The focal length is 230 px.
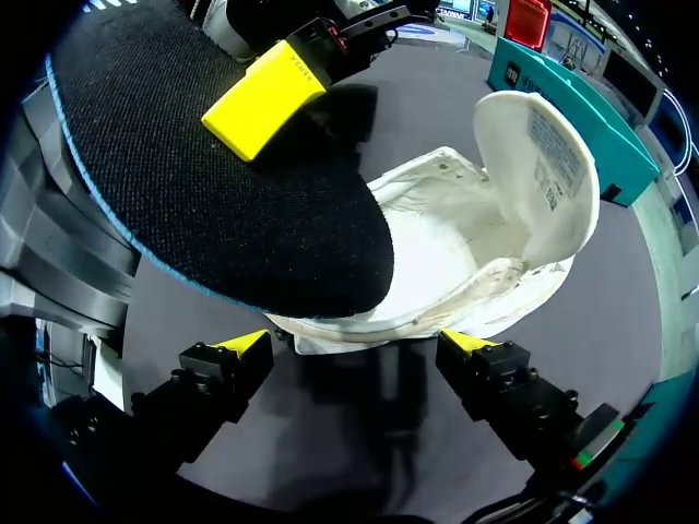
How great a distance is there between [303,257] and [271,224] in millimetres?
15

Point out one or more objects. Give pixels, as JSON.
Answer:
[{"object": "shoe", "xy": [460, 252]}]

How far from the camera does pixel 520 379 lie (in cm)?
5.9

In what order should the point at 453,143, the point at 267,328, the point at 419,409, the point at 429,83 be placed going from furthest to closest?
the point at 429,83 → the point at 453,143 → the point at 267,328 → the point at 419,409

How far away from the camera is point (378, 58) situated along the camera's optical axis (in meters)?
0.446

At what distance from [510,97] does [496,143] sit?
0.102 feet

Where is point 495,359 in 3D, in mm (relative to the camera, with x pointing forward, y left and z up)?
(68, -52, -41)

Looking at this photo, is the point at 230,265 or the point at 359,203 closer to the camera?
the point at 230,265

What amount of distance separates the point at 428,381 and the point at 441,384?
0.012 metres

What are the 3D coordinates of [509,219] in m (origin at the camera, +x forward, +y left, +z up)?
(0.133, -0.107, 0.021)

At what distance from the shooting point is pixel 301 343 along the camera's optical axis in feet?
0.529

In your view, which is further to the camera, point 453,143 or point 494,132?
point 453,143

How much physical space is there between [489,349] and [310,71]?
125 millimetres

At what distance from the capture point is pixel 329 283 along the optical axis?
0.079 meters

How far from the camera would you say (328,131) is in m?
0.293

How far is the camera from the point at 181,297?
0.198 m

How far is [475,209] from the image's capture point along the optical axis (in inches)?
5.68

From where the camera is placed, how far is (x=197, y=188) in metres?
0.046
